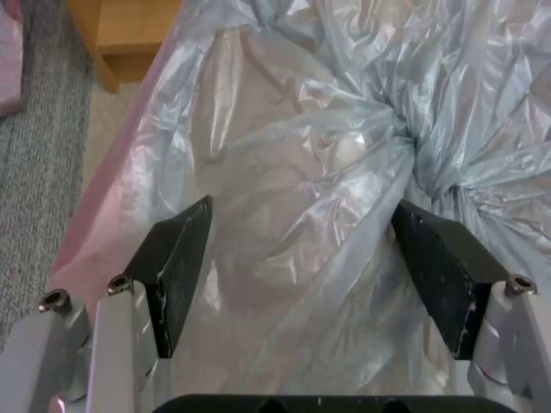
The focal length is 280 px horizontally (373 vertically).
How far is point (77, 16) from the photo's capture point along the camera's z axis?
1.134 ft

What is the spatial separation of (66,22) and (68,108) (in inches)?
5.30

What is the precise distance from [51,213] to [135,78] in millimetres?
187

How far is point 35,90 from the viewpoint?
42.9 centimetres

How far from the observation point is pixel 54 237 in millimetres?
368

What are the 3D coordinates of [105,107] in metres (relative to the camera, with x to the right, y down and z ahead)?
(-0.258, -0.112, 0.429)

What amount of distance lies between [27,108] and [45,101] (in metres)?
0.025

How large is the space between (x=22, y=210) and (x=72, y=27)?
9.81 inches

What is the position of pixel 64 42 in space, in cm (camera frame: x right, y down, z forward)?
(-34.3, -20.0, 46.0)

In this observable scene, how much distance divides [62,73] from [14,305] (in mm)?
269

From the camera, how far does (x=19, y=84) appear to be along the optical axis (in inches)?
15.40

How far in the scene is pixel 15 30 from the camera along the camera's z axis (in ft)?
1.287

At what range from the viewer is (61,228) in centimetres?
37.2

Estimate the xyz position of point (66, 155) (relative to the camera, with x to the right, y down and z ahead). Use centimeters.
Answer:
(-29.8, -5.4, 40.3)

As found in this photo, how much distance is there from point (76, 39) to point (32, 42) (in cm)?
6.4

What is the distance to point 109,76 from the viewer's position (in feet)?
1.363

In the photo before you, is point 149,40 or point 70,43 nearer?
point 149,40

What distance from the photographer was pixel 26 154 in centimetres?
39.8

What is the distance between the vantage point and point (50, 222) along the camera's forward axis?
373mm
